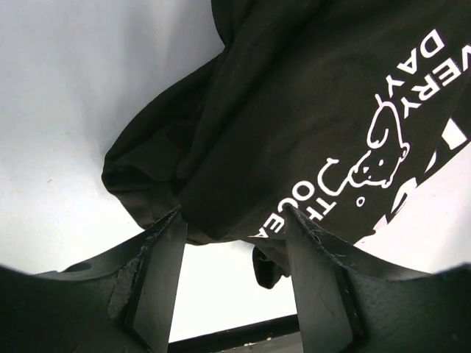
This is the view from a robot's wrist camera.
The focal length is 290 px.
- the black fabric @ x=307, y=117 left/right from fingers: 3.5 cm right
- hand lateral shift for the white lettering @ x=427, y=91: 10.1 cm right
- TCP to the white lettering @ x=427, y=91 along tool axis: 4.8 cm
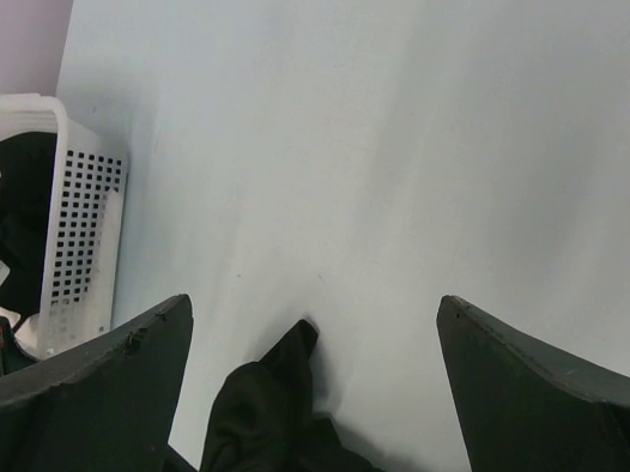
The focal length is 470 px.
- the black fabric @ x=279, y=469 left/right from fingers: 2.9 cm left
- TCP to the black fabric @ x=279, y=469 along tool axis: 1.6 cm
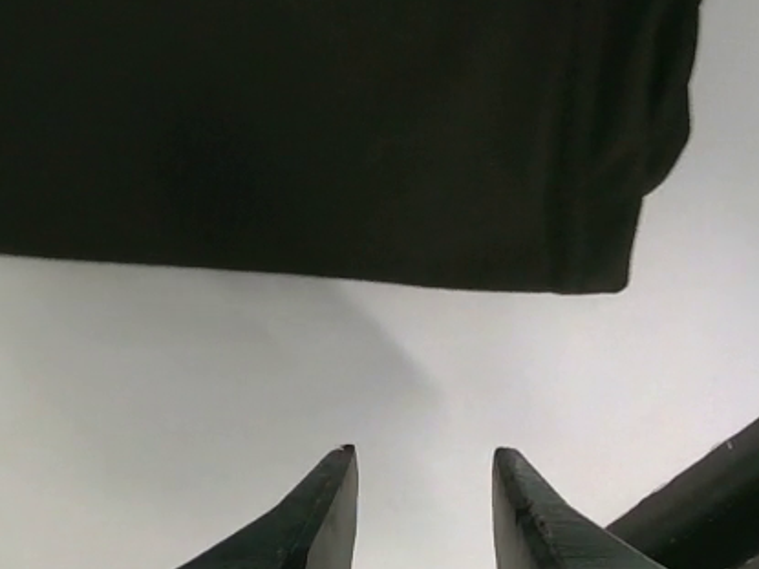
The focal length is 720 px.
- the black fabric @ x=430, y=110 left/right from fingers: 0.2 cm right
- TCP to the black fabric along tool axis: 6.0 cm
